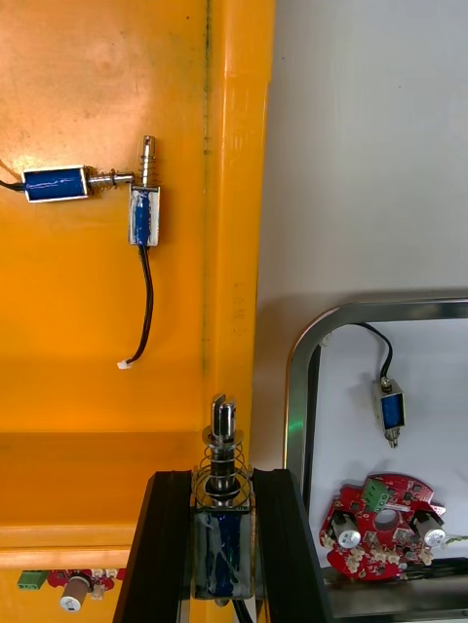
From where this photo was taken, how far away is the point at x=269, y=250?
I'd say 216 mm.
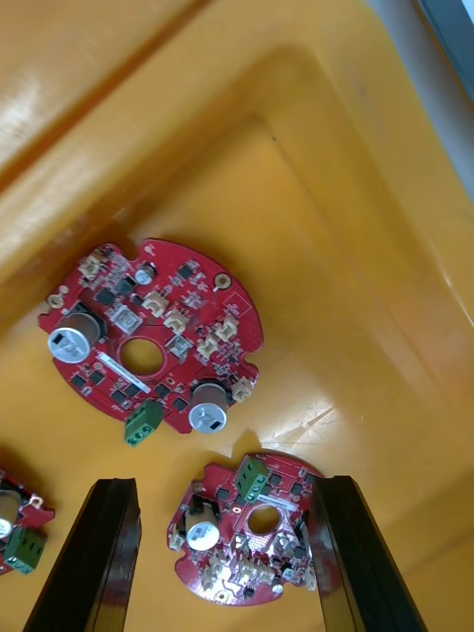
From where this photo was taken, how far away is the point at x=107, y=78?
I'd say 141 mm.
